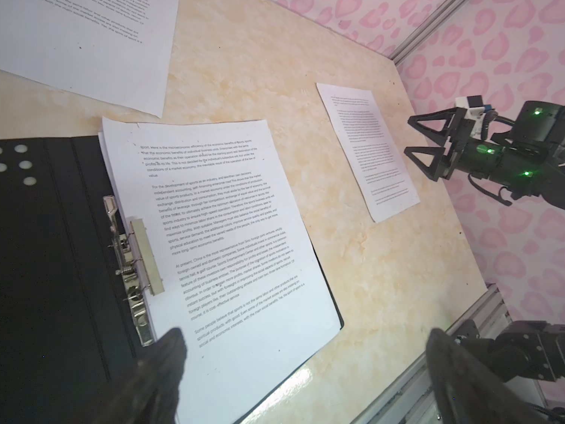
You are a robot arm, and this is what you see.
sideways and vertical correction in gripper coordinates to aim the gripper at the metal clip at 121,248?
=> Left by 16.8 centimetres; down by 5.7 centimetres.
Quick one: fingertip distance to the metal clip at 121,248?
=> 22.1 centimetres.
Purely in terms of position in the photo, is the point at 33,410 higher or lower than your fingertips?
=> Lower.
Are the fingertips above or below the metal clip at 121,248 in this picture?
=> Below.
